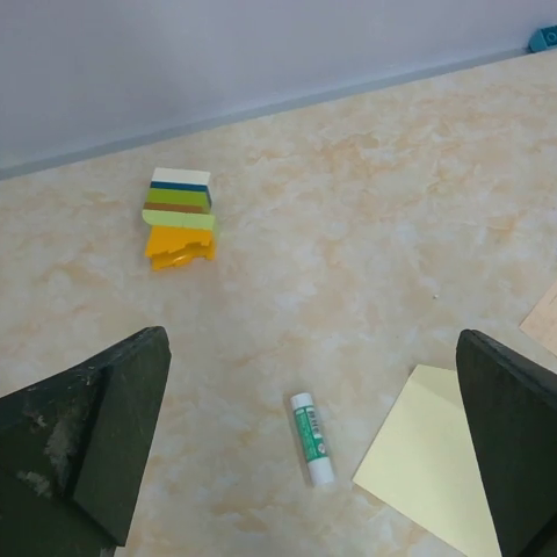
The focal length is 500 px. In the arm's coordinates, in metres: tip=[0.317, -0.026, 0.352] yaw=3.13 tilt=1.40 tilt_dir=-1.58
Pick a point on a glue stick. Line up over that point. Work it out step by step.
Glue stick: at (305, 414)
Where the gripper would land: (317, 495)
Error right in the image ≈ -0.011 m
Error up in the image ≈ 0.065 m
Image right, in the arm's axes = (cos(yaw), sin(yaw)) = (cos(3.13), sin(3.13)) = (-1.000, 0.012)
Image up, in the arm's axes = (-sin(yaw), cos(yaw)) = (-0.012, -1.000)
Move = error right × image right + error up × image up = -0.011 × (-1.000, 0.012) + 0.065 × (-0.012, -1.000) = (0.010, -0.065) m
Target = tip + move = (0.317, -0.026) + (0.010, -0.065) = (0.327, -0.091) m
Length of the move = √(0.010² + (-0.065)²) = 0.066 m
Lined up before the move (within 0.02 m)? 0.066 ≥ 0.02, so no
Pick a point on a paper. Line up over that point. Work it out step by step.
Paper: at (418, 470)
Where the gripper would land: (317, 495)
Error right in the image ≈ 0.090 m
Error up in the image ≈ 0.021 m
Image right, in the arm's axes = (cos(yaw), sin(yaw)) = (cos(3.13), sin(3.13)) = (-1.000, 0.012)
Image up, in the arm's axes = (-sin(yaw), cos(yaw)) = (-0.012, -1.000)
Move = error right × image right + error up × image up = 0.090 × (-1.000, 0.012) + 0.021 × (-0.012, -1.000) = (-0.090, -0.020) m
Target = tip + move = (0.317, -0.026) + (-0.090, -0.020) = (0.227, -0.046) m
Length of the move = √((-0.090)² + (-0.020)²) = 0.092 m
Lined up before the move (within 0.02 m)? 0.092 ≥ 0.02, so no
